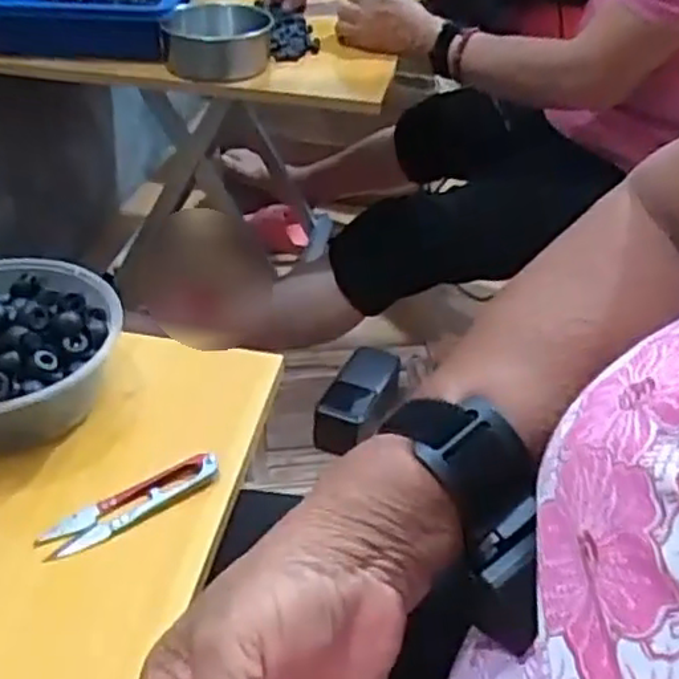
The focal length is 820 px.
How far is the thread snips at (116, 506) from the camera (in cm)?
44.8
